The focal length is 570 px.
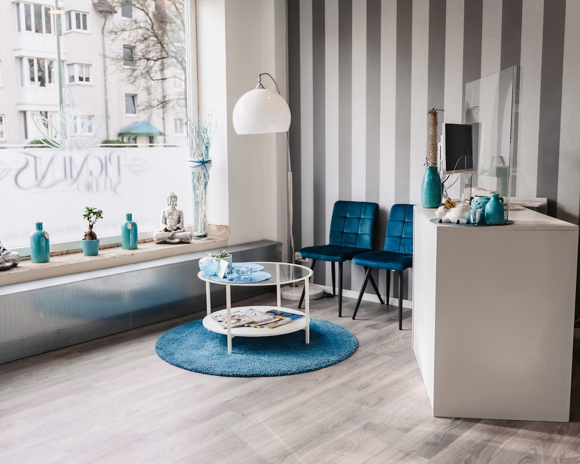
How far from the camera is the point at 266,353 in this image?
3.50 metres

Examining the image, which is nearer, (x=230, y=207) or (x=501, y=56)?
(x=501, y=56)

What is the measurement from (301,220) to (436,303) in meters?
2.60

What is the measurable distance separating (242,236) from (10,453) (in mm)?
2905

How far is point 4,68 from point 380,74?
2.71 m

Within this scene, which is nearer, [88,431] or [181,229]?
[88,431]

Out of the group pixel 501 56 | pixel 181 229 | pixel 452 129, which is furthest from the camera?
pixel 181 229

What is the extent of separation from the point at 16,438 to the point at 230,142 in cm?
296

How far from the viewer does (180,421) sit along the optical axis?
2.67 m

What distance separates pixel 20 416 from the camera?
8.96 feet

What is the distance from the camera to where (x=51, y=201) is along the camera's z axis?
4109 millimetres

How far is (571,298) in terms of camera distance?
8.38 feet

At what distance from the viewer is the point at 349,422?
104 inches

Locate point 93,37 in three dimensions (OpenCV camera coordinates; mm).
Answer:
(-1469, -1456, 4285)

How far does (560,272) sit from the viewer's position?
8.37ft

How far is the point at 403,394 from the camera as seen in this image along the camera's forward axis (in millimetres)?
2941

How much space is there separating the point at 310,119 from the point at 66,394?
301 cm

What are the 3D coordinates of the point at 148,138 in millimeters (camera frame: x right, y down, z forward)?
(-1165, -766, 4711)

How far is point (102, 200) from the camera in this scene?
174 inches

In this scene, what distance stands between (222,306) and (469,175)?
2309mm

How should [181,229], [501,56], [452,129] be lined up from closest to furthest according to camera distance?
[452,129]
[501,56]
[181,229]

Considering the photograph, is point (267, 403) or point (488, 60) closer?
point (267, 403)

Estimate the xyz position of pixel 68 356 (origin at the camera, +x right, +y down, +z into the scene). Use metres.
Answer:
(-1.37, 0.77, 3.52)
